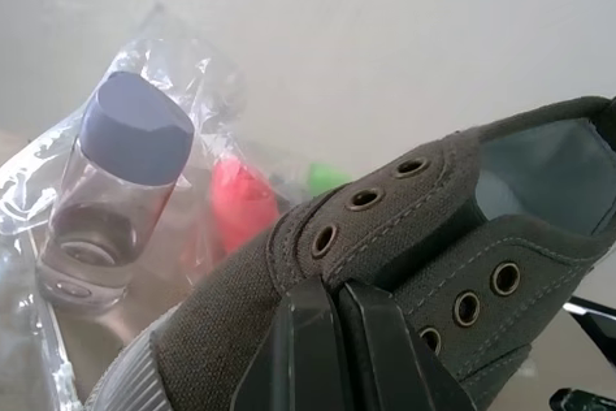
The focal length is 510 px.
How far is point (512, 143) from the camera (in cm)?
13.0
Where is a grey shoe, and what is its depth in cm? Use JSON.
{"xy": [481, 225], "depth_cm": 11.2}
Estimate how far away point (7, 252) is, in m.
0.340
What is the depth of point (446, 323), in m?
0.110
